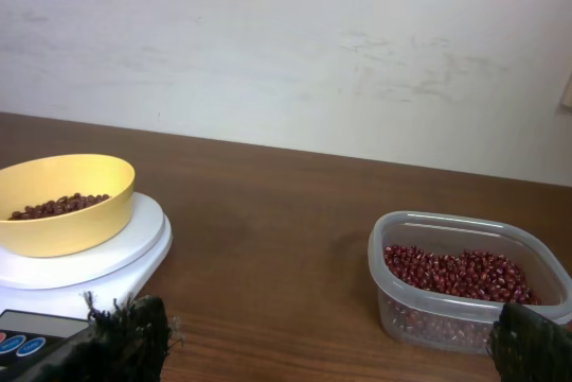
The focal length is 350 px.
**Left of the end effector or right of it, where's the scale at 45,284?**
left

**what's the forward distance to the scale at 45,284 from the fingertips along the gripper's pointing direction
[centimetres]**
14.0 cm

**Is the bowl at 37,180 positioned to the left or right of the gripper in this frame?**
left

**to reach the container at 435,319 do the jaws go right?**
yes

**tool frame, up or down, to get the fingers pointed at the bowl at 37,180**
down

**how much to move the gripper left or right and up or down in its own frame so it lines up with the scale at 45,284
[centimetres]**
left 23.0 cm / down 10.8 cm

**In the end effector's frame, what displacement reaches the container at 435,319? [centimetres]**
right 7.6 cm / down 12.6 cm / forward 12.4 cm

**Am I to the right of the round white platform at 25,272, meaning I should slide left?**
yes

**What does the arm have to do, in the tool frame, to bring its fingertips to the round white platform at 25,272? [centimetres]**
left 24.7 cm / down 10.1 cm / forward 14.6 cm

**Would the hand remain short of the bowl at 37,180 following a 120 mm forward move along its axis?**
yes

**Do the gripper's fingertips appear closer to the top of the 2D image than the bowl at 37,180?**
no

